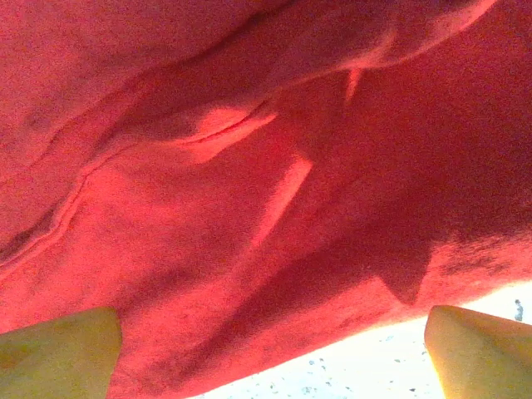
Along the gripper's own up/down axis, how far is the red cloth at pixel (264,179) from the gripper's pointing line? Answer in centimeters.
2.8 centimetres up
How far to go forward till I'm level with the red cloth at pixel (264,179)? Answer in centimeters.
4.0 centimetres
